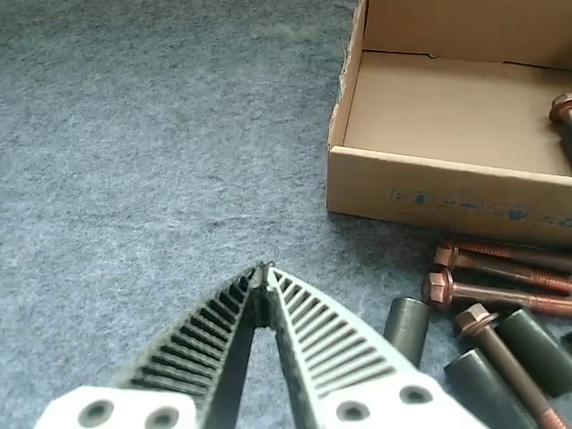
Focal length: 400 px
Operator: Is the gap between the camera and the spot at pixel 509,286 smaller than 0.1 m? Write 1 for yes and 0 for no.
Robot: 0
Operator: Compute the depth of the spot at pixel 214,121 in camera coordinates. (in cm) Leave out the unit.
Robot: 27.5
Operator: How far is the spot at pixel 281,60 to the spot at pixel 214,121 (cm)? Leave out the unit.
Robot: 7.6
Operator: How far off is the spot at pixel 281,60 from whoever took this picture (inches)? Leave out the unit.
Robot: 12.1
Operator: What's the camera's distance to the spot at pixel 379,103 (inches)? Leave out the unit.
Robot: 10.7
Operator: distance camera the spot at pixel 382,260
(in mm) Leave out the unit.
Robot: 210
